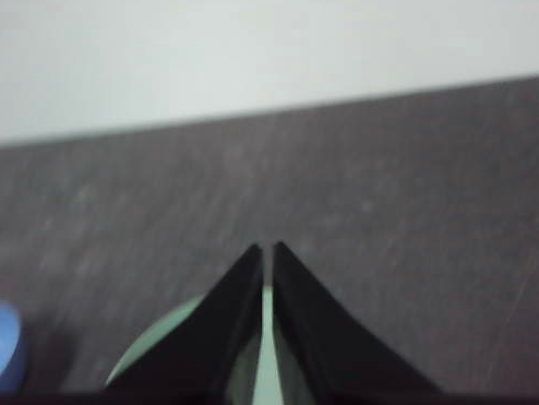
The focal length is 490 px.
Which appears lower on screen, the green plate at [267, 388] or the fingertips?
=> In the photo, the green plate at [267, 388] appears lower than the fingertips.
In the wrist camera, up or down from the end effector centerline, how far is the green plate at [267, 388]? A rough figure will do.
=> Nudge it 24 centimeters down.
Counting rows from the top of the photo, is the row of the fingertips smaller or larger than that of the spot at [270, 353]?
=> The row number is smaller for the fingertips.
